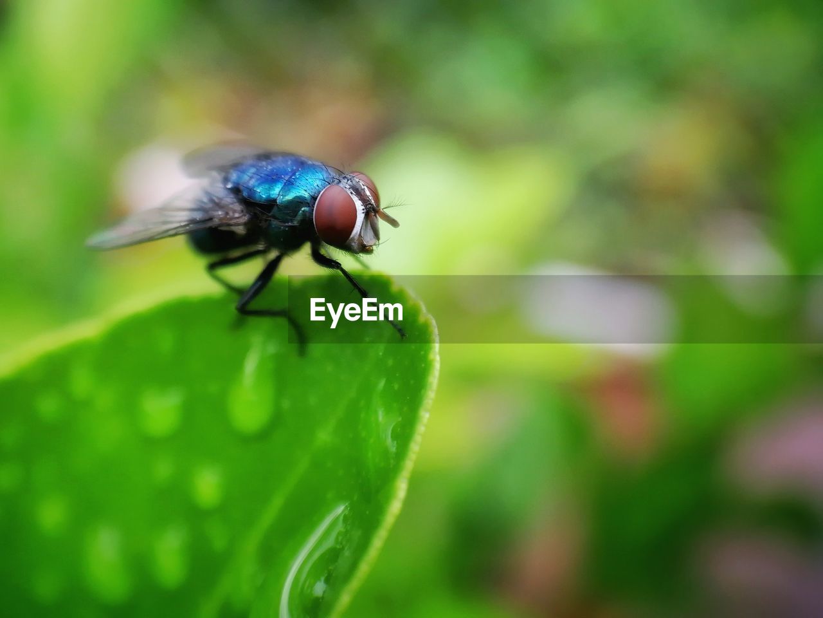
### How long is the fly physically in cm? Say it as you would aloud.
One centimetre.

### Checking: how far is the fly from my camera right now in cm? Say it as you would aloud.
Four centimetres.

